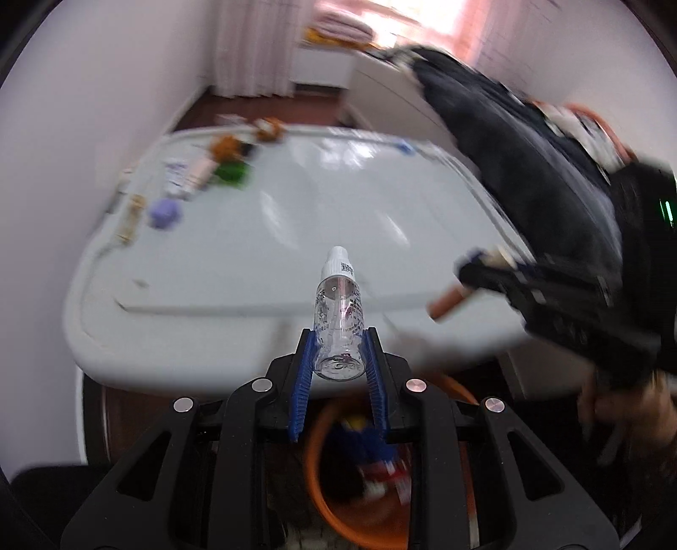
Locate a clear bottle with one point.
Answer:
(339,322)

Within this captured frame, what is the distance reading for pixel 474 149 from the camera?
502mm

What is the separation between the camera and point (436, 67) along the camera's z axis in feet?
2.187

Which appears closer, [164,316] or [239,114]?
[164,316]

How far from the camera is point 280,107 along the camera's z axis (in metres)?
1.429

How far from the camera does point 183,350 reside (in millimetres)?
176

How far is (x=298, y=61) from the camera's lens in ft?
4.743

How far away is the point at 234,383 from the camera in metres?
0.174

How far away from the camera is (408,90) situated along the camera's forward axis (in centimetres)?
71.8

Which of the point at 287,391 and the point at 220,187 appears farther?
the point at 220,187

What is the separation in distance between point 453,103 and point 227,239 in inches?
24.32

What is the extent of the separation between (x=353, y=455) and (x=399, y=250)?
0.317m

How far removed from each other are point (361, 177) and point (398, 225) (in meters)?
0.109

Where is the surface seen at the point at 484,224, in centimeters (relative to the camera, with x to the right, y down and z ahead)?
(24.0, -8.4, 38.2)

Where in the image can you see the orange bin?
(326, 499)

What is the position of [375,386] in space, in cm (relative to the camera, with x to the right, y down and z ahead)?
(1.2, 3.8, 8.4)

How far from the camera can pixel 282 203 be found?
30.7cm

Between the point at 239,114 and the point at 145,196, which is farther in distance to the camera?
the point at 239,114

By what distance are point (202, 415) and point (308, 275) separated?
0.190 m
